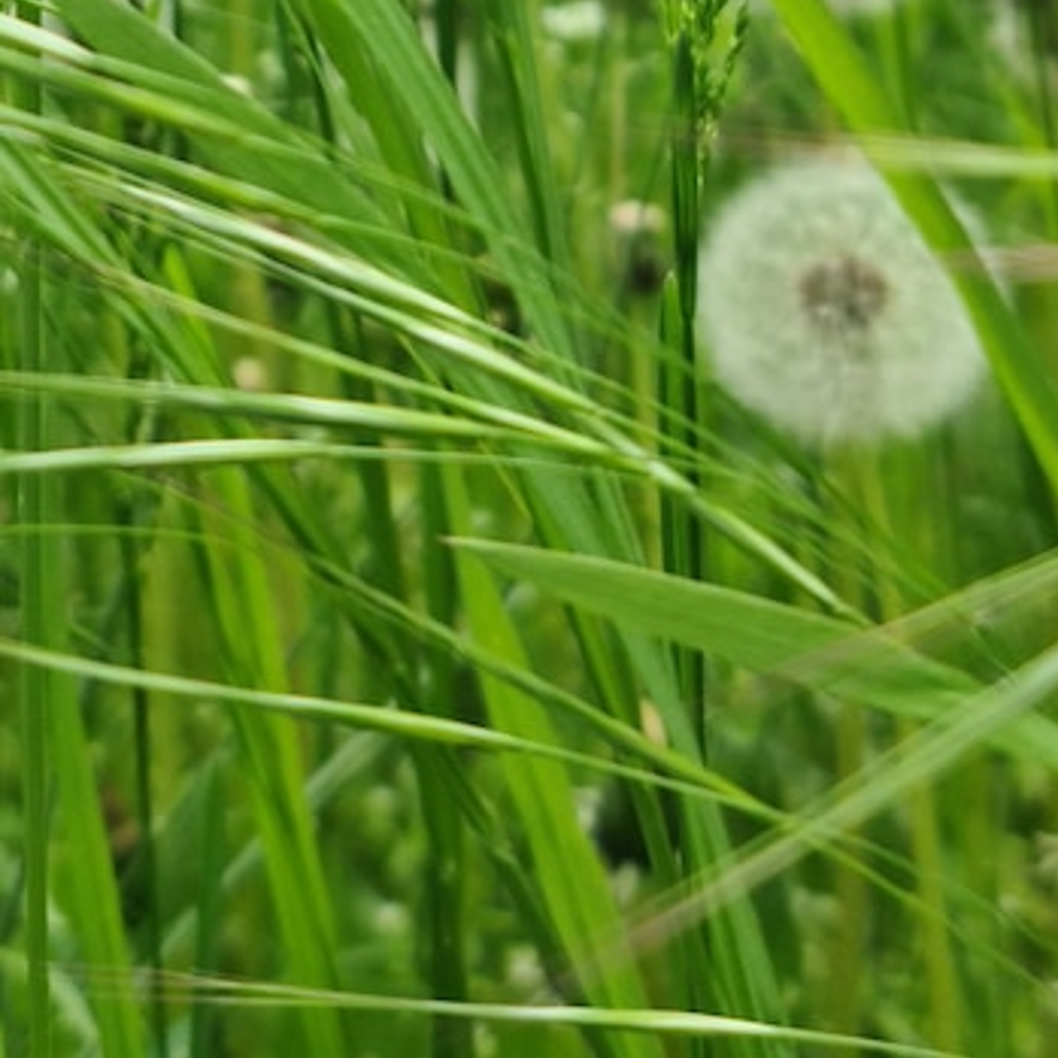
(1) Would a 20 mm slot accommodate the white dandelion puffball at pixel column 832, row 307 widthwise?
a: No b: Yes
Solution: a
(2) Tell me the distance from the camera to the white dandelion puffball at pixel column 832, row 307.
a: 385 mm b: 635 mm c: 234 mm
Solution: b
